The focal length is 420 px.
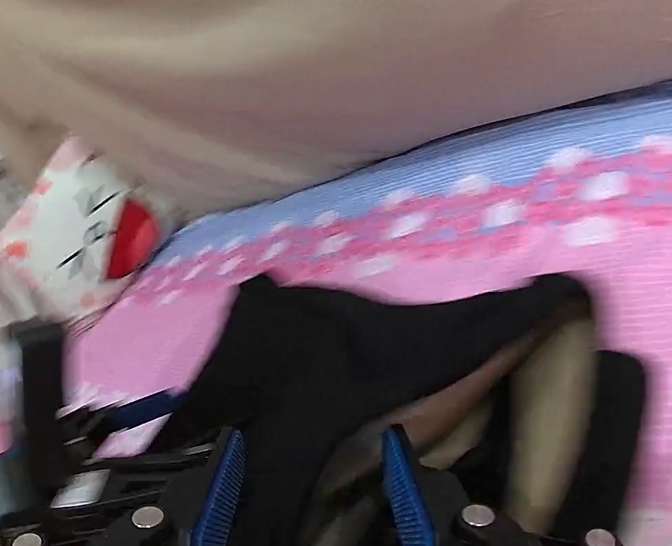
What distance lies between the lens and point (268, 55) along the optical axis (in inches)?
15.65

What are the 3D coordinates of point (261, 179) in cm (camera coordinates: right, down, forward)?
(-10.9, -14.0, 61.8)

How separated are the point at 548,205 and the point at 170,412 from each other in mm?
348

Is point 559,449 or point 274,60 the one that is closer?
point 559,449

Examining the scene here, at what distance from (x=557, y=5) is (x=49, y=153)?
0.98m

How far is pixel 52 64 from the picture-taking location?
20.53 inches

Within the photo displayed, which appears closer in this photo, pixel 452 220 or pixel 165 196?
pixel 452 220

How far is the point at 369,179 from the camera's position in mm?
525

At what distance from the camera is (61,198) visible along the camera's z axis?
2.437 ft

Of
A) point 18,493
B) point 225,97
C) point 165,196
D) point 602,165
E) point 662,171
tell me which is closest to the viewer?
point 18,493

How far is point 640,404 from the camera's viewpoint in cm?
15.2

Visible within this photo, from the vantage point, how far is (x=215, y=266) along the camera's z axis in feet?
1.94

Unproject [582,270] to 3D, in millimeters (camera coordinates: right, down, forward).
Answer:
(157, -6, 241)

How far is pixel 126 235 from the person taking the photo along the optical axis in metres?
0.82

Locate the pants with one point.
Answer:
(349,354)

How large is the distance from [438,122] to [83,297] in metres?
0.76

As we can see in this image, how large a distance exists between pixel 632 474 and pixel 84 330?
0.90 meters

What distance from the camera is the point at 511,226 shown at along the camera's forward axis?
0.32 metres
